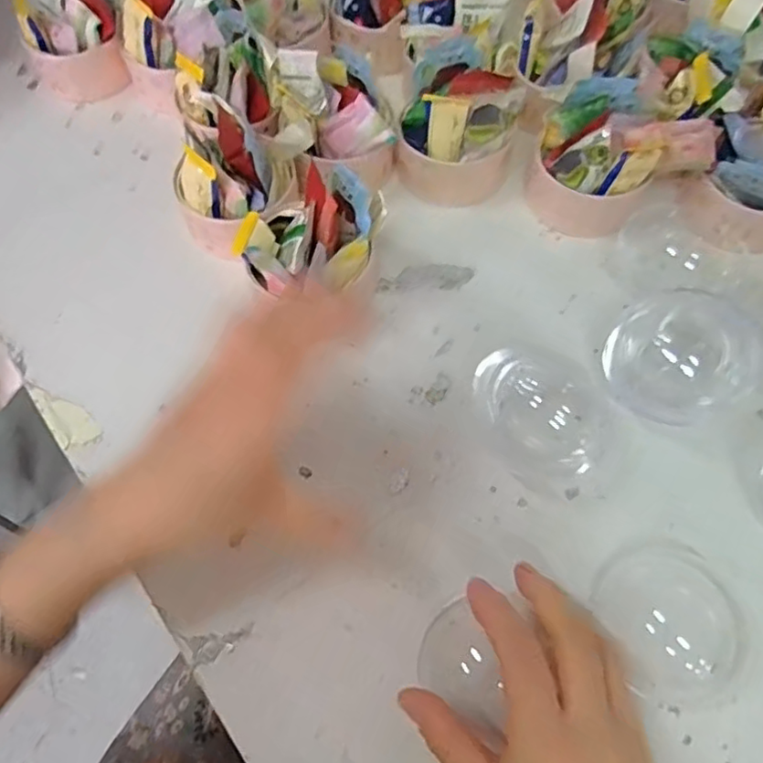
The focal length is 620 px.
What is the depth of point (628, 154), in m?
0.393
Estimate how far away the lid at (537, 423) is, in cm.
37.3
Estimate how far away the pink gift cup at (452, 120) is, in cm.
44.7
